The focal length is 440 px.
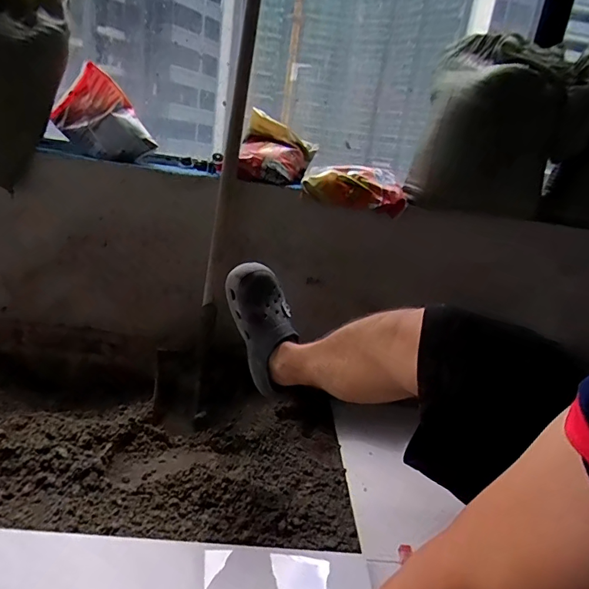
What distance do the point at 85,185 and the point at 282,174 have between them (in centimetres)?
46.4

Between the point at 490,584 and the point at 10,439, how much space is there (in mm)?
895

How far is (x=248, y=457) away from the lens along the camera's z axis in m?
0.967

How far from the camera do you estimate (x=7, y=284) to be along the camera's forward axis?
1.120 meters

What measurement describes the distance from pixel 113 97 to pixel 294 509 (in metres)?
1.001

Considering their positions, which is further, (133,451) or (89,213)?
(89,213)

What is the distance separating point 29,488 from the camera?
79.5 cm

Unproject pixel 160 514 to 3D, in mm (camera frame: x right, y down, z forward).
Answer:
(-243, 398, 791)

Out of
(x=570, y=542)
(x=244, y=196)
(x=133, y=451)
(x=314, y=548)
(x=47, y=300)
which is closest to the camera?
(x=570, y=542)

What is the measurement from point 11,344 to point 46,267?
254mm

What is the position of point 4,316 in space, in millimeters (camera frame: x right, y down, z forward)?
(-755, 57, 1136)

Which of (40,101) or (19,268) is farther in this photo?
(19,268)

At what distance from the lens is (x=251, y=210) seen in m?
1.061

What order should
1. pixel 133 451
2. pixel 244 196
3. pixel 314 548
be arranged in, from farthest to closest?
pixel 244 196, pixel 133 451, pixel 314 548

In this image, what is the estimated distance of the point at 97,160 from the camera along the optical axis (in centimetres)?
100.6

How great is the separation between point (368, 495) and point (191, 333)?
62.6cm

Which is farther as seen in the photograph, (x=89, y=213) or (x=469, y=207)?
(x=469, y=207)

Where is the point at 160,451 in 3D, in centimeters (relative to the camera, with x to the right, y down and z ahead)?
(-29.5, 34.4, 95.7)

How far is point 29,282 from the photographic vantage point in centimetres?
112.9

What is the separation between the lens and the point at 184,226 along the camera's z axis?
3.466ft

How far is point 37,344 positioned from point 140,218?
46.7 centimetres

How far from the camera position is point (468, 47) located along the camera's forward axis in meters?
0.983

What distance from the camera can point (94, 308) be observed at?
46.65 inches
